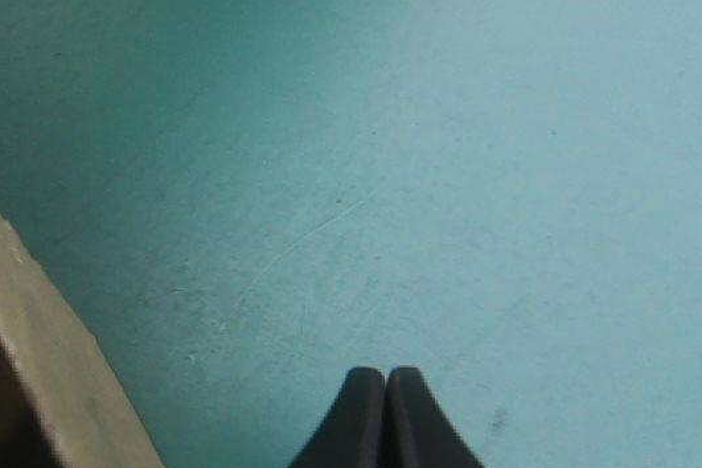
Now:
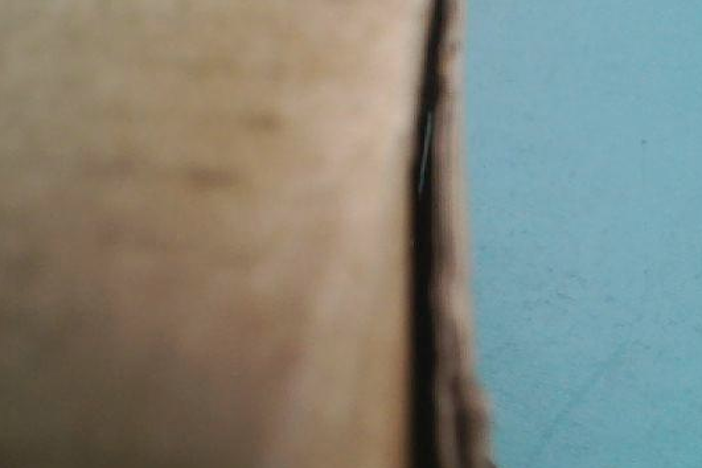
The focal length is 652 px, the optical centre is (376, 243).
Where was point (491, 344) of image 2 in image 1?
[407, 274]
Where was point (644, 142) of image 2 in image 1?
[552, 134]
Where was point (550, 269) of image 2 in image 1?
[466, 220]
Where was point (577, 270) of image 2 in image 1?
[489, 226]
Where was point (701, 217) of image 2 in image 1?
[595, 203]
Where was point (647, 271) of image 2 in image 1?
[549, 238]
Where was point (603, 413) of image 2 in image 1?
[502, 355]
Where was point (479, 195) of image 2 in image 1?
[411, 145]
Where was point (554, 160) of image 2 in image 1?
[478, 132]
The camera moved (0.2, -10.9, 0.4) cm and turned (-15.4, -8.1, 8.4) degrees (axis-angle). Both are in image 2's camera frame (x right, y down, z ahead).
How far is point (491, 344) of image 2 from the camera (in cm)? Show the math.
Same point in image 1: (407, 274)
Lens distortion: small
Corrected for the turn = (407, 274) rotated by (15.4, 8.1, -8.4) degrees = (494, 83)
Parallax in y = 83 - 344 = -261 px
Pixels from centre = 83 - 243 = -160 px
Depth = (focal length × move down - pixels from centre × move ahead) / parallax = (652 × (-10.9) - (-160) × 0.4) / (-261) = (-7106.8 - (-64)) / (-261) = -7042.8 / (-261) = 27.0 cm
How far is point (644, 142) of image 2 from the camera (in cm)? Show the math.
Same point in image 1: (552, 134)
Lens distortion: small
Corrected for the turn = (552, 134) rotated by (15.4, 8.1, -8.4) degrees = (643, -107)
Parallax in y = -107 - 142 = -249 px
Pixels from centre = -107 - 243 = -350 px
Depth = (focal length × move down - pixels from centre × move ahead) / parallax = (652 × (-10.9) - (-350) × 0.4) / (-249) = (-7106.8 - (-140)) / (-249) = -6966.8 / (-249) = 28.0 cm
